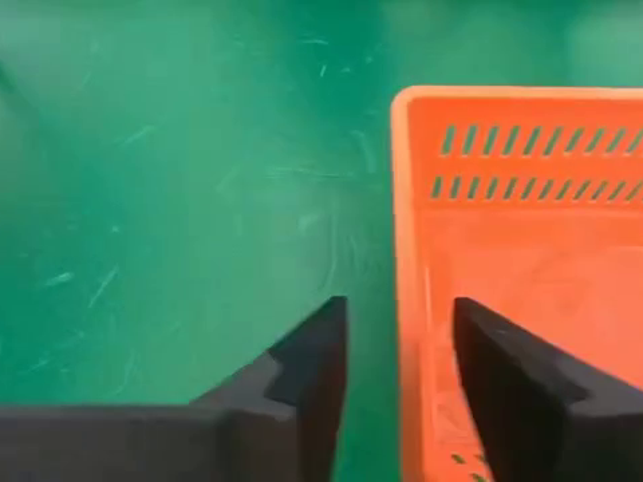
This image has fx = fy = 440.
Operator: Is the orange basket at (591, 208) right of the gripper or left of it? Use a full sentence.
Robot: Compared with the jaws, the orange basket at (591, 208) is off to the right.
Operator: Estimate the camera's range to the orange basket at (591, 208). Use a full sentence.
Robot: Judging by eye, the orange basket at (591, 208) is 158 millimetres from the camera.
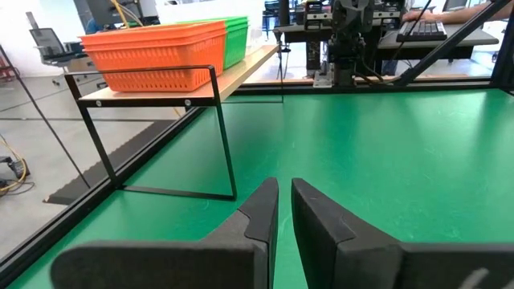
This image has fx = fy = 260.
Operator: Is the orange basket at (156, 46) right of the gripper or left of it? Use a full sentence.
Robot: Compared with the jaws, the orange basket at (156, 46) is off to the left.
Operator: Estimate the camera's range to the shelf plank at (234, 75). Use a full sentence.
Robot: Judging by eye, the shelf plank at (234, 75) is 383 millimetres from the camera.
